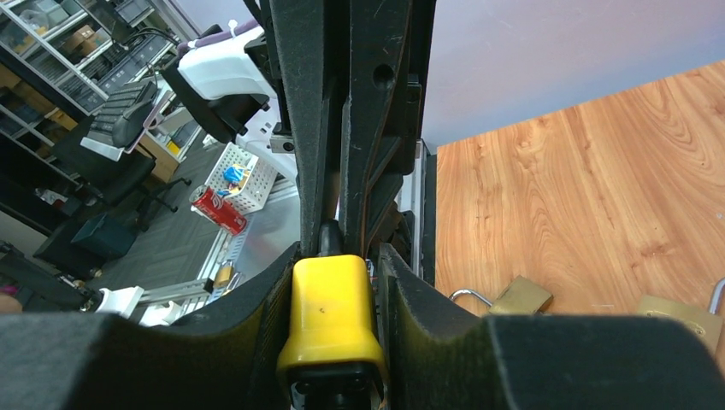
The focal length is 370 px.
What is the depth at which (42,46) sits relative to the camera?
338.3cm

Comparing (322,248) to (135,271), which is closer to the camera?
(322,248)

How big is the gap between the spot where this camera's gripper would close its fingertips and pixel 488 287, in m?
0.432

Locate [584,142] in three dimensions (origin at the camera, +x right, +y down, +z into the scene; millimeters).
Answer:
(371, -100, 601)

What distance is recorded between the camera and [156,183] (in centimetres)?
368.1

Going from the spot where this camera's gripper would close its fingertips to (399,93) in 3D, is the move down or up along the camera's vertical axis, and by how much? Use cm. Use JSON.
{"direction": "up", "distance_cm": 6.7}

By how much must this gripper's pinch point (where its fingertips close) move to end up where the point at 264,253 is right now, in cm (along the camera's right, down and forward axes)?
(-20.9, 9.5, 68.9)

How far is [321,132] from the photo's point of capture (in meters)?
0.137

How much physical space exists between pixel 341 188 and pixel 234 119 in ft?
1.266

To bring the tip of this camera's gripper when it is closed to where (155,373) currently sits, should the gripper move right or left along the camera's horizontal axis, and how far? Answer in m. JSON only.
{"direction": "left", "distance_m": 0.020}

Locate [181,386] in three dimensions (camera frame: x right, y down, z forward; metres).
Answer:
(-0.025, 0.026, 0.052)

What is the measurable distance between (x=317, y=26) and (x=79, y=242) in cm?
387.4

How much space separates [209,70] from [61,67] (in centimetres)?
434.6

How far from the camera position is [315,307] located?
10.2 centimetres

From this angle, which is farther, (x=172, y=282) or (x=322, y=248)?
(x=172, y=282)

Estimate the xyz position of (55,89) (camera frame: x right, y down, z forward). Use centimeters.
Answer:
(-296.8, -111.3, 356.6)

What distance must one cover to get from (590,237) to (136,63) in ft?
15.078

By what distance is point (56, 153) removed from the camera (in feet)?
10.606

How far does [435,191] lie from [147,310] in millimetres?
765

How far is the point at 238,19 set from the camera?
0.662m

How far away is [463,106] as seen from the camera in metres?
0.740

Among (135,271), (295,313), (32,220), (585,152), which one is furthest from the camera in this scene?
(32,220)

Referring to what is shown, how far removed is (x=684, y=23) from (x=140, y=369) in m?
0.815

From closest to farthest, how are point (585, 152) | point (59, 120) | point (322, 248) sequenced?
point (322, 248) < point (585, 152) < point (59, 120)

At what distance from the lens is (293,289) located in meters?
0.108

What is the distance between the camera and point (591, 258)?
47.8 cm

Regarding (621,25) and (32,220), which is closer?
(621,25)
